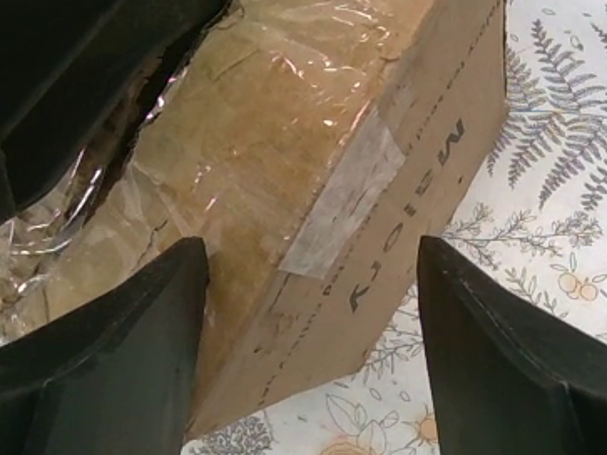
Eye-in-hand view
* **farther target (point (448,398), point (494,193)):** Point (494,193).
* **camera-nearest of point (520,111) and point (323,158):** Point (323,158).
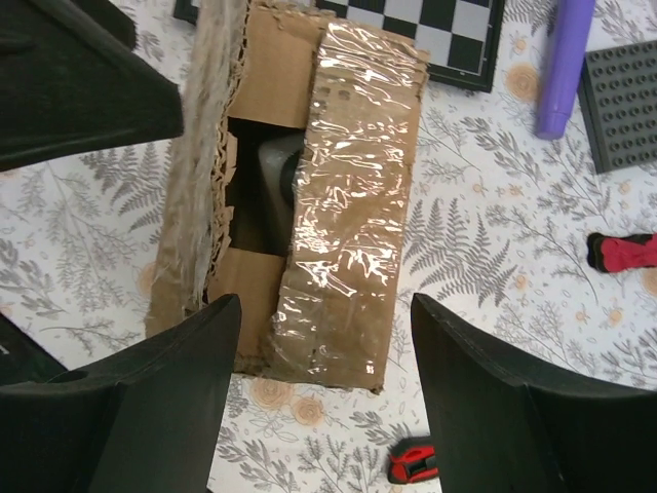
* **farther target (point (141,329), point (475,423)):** Point (141,329).
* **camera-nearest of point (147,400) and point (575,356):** Point (147,400).
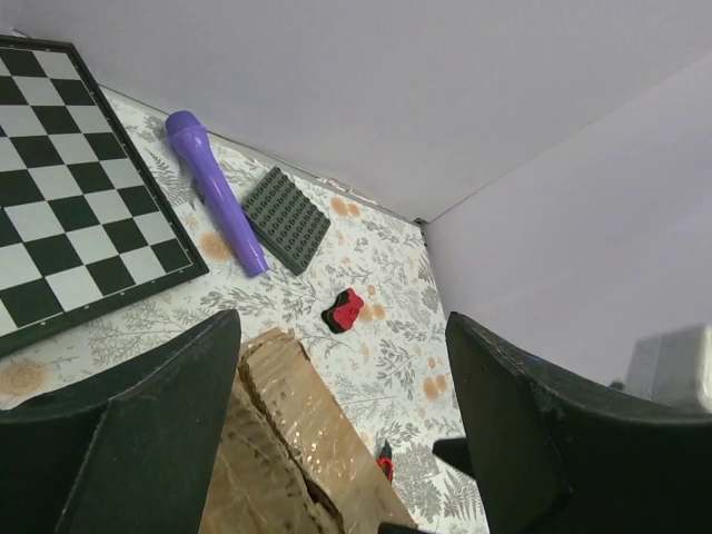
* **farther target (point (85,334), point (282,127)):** Point (282,127).
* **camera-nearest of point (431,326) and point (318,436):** Point (318,436).
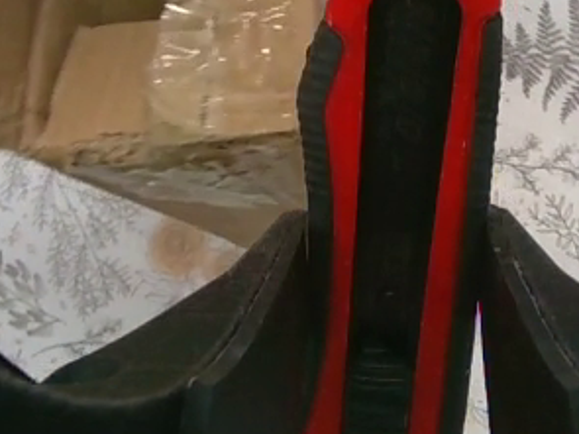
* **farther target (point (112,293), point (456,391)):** Point (112,293).
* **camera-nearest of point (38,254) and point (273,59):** Point (273,59).
